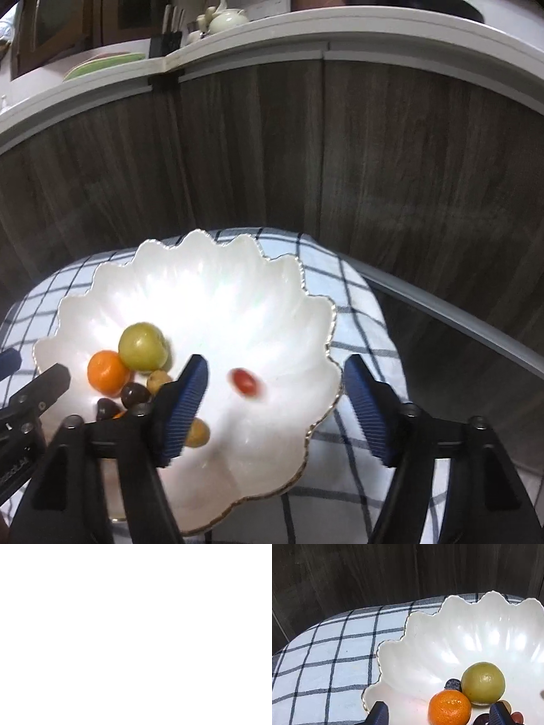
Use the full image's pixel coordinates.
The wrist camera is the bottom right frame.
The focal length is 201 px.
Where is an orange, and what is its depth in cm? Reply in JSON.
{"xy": [449, 711], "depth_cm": 18.8}
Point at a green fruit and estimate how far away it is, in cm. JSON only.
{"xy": [483, 683], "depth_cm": 19.7}
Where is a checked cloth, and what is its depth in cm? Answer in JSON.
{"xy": [317, 667], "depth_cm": 27.5}
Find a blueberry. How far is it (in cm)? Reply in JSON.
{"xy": [453, 684], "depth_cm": 23.1}
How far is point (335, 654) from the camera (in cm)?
29.3
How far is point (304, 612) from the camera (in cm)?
37.3
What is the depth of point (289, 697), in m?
0.233
